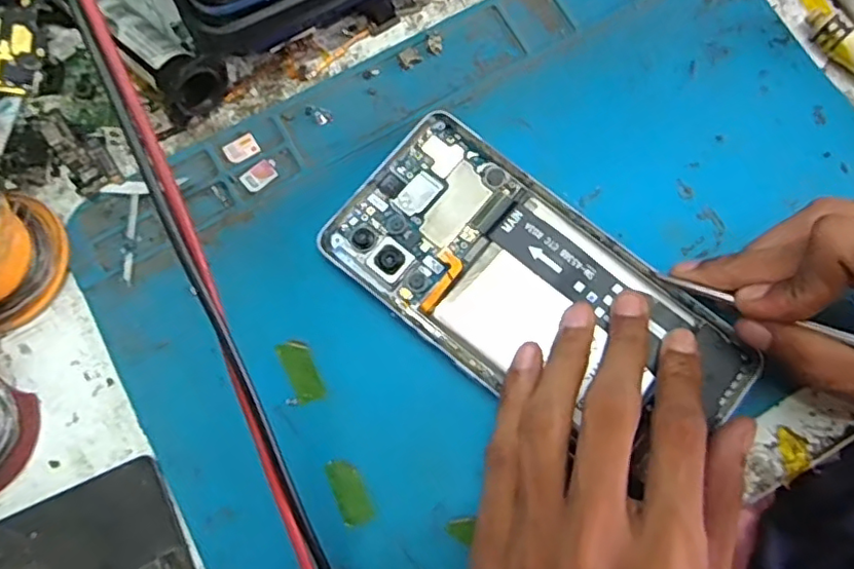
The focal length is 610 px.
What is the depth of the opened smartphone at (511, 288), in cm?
22.2
